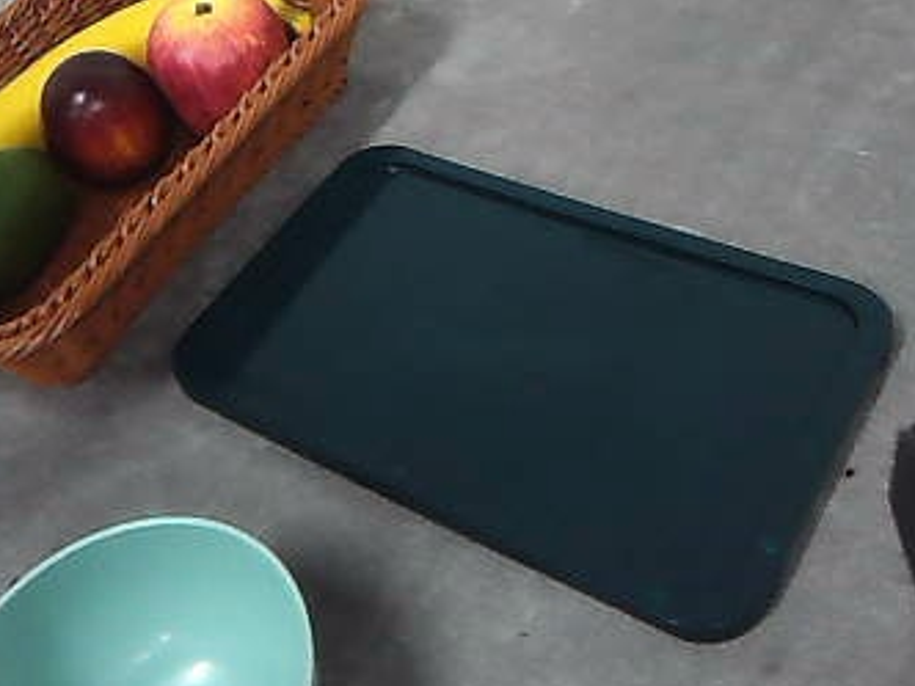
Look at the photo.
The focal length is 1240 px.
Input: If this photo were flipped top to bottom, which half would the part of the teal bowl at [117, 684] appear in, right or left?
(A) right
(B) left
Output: (B) left
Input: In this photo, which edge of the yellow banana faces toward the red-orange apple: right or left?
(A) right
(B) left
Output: (A) right
